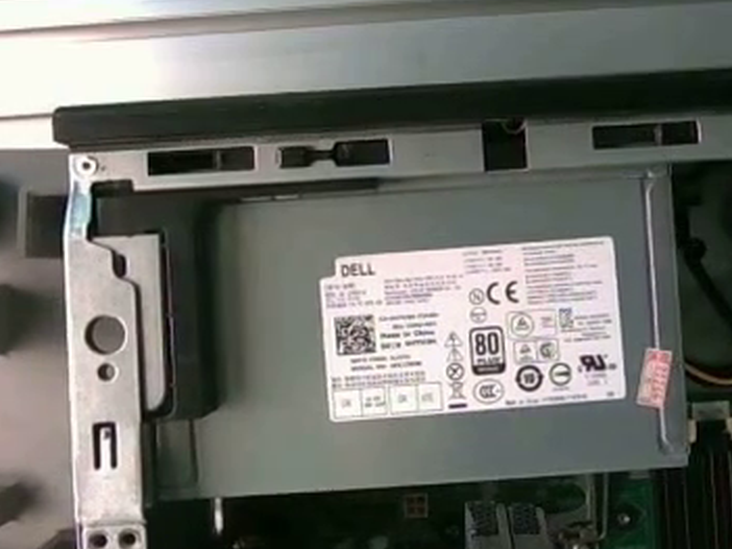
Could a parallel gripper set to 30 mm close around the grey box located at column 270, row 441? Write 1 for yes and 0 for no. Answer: 0
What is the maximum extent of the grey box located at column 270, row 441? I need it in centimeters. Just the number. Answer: 12.0
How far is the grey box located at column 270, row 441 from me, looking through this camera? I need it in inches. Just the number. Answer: 8.4
